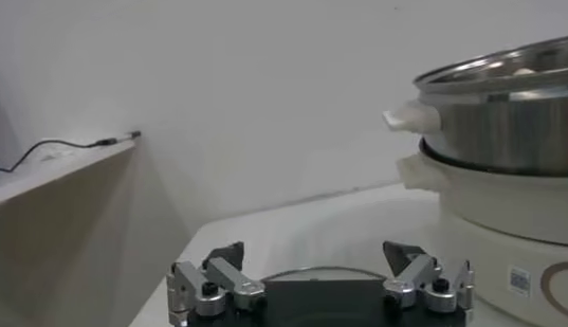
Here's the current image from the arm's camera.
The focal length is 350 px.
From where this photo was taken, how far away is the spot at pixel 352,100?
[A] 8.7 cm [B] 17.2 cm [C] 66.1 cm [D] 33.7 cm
C
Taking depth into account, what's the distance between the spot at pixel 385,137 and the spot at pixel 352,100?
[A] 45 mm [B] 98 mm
B
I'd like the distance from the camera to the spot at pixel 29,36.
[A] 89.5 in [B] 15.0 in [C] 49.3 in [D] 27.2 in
D
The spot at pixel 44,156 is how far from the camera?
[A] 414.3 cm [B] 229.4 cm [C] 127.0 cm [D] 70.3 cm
D
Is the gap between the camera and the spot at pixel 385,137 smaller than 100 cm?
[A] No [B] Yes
B
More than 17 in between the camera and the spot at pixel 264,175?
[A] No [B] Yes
B
